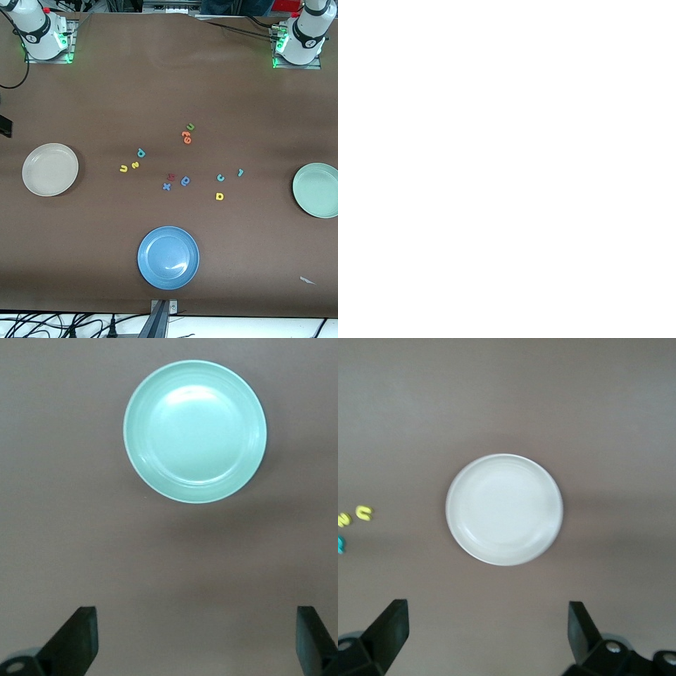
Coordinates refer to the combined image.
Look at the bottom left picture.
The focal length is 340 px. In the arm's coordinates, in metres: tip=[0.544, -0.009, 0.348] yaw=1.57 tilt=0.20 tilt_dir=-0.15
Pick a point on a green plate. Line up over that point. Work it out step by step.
Green plate: pixel (195, 432)
Where the gripper would land: (218, 462)
Error right in the picture ≈ -0.032 m
Error up in the picture ≈ 0.044 m
Picture right, in the arm's axes = (cos(yaw), sin(yaw)) = (cos(1.57), sin(1.57)) = (0.001, 1.000)
Picture up, in the arm's axes = (-sin(yaw), cos(yaw)) = (-1.000, 0.001)
Move = error right × picture right + error up × picture up = -0.032 × (0.001, 1.000) + 0.044 × (-1.000, 0.001) = (-0.044, -0.032) m
Target = tip + move = (0.544, -0.009) + (-0.044, -0.032) = (0.500, -0.041) m
Distance to move = √((-0.044)² + (-0.032)²) = 0.054 m
Lined up to begin with (within 0.02 m)? 0.054 ≥ 0.02, so no
